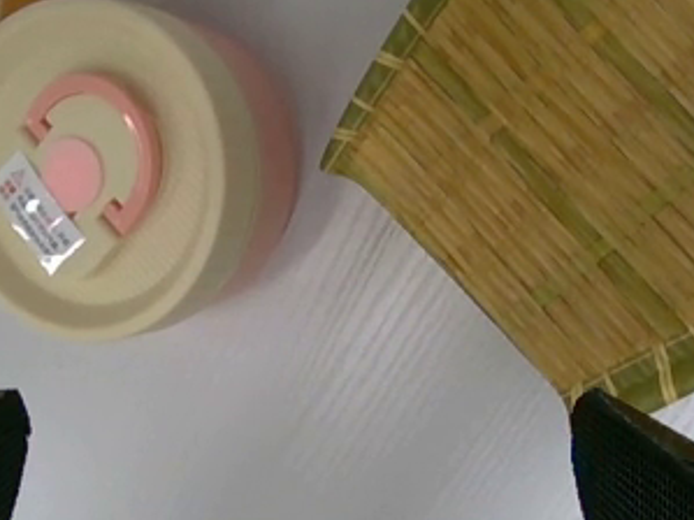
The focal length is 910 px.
Query: The spot at (676, 66) is how far from the spot at (168, 263)?
[1] 173 millimetres
[2] 86 millimetres
Result: [1] 173 millimetres
Query: quick q: the spot at (525, 159) under 630 millimetres from the cam?
[1] No
[2] Yes
Result: [2] Yes
Query: Estimate the depth separation of the spot at (683, 189) relative to the spot at (690, 460).
[1] 335 millimetres
[2] 173 millimetres
[3] 90 millimetres
[4] 646 millimetres
Result: [2] 173 millimetres
Query: I'd like to know the distance between the spot at (525, 159) and the spot at (314, 428).
[1] 64 millimetres
[2] 31 millimetres
[3] 133 millimetres
[4] 15 millimetres
Result: [3] 133 millimetres
Query: Report the depth value at the spot at (168, 263).
[1] 185 millimetres
[2] 296 millimetres
Result: [2] 296 millimetres
Query: Quick one: depth of the spot at (314, 428)?
[1] 352 millimetres
[2] 98 millimetres
[3] 186 millimetres
Result: [1] 352 millimetres
